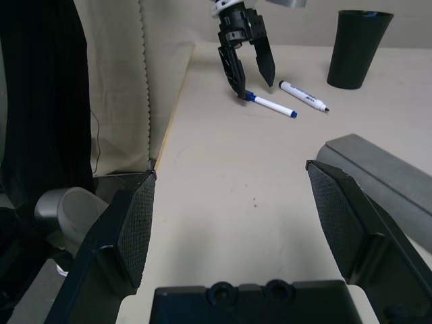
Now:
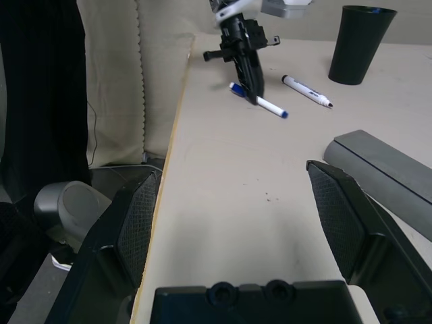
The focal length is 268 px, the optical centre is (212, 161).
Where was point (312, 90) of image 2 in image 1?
[308, 95]
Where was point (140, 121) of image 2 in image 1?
[145, 129]
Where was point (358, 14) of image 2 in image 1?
[354, 18]
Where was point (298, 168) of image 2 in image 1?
[288, 173]
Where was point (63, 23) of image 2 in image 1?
[64, 34]
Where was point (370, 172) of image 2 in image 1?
[361, 176]
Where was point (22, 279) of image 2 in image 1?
[18, 284]
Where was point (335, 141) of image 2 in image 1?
[326, 145]
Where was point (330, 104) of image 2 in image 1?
[326, 109]
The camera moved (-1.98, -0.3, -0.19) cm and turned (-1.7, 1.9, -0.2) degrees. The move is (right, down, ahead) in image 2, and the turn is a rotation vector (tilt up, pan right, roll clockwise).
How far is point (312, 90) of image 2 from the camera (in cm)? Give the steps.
Same point in image 1: (308, 95)
Lens distortion: small
With the camera's turn undone = (308, 95) rotated by (1.7, -1.9, 0.2) degrees = (299, 88)
Disparity in x = 299 - 312 = -13 px
Pixels from centre = 299 - 212 = 87 px
Depth = (focal length * move right - pixels from centre * move ahead) / disparity = (268 * (-1.98) - 87 * (-0.19)) / (-13) = (-530.64 - (-16.53)) / (-13) = -514.11 / (-13) = 39.5 cm
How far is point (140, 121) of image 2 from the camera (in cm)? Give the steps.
Same point in image 1: (145, 129)
Lens distortion: small
With the camera's turn undone = (145, 129) rotated by (1.7, -1.9, 0.2) degrees = (135, 120)
Disparity in x = 135 - 140 = -5 px, too small to triangulate
Depth ≈ 112.7 cm
